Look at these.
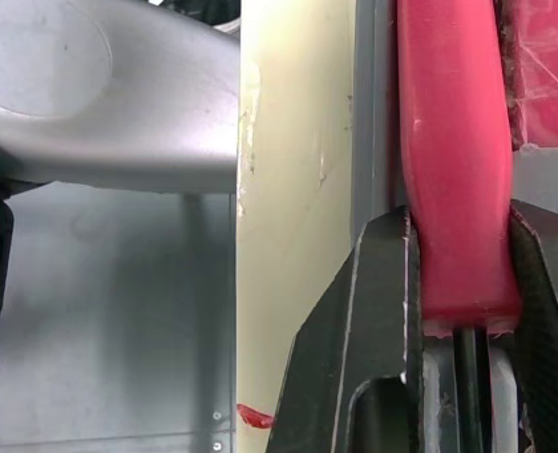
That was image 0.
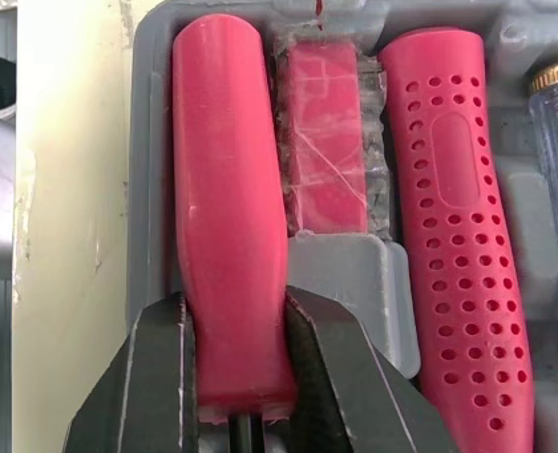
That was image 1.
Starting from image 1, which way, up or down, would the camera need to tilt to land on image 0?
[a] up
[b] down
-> [b] down
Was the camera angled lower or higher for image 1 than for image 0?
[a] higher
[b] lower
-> [a] higher
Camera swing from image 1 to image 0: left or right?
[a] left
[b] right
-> [a] left
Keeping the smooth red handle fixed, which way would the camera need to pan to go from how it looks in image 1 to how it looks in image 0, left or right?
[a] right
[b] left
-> [b] left
